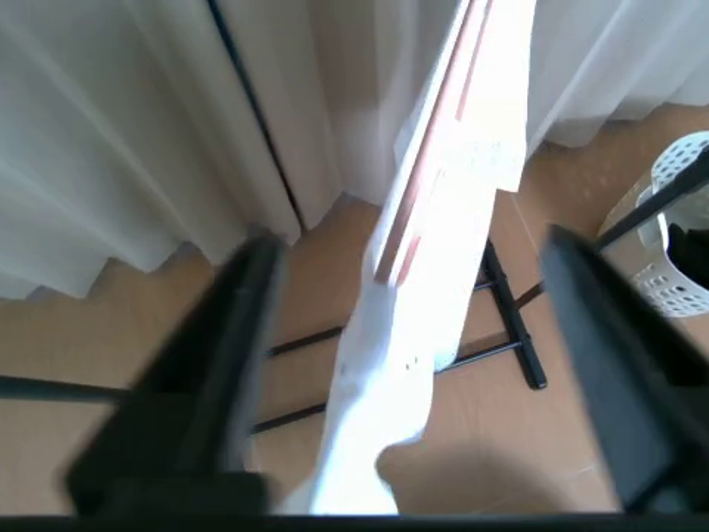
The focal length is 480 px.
Operator: Would you say the point at (259,191) is behind the point at (300,260), depth-wise, from the camera's view?
A: Yes B: No
Robot: B
Operator: Need depth of the point at (473,392) from the camera.
A: 1173 millimetres B: 2264 millimetres
Robot: A
Operator: Along the viewing direction, how far away is the point at (185,247)?
A: 8909 millimetres B: 2506 millimetres C: 4725 millimetres D: 1329 millimetres
Robot: D
Operator: How far does the camera sit from the point at (273,58)?
A: 684 millimetres B: 332 millimetres
Robot: A
Operator: Give the depth of the point at (581,138) relative to the camera.
A: 477 millimetres B: 1300 millimetres C: 788 millimetres D: 289 millimetres
Robot: B
Operator: What distance separates the point at (191,161) from the camera?
A: 1802 millimetres B: 863 millimetres C: 1247 millimetres
Robot: B
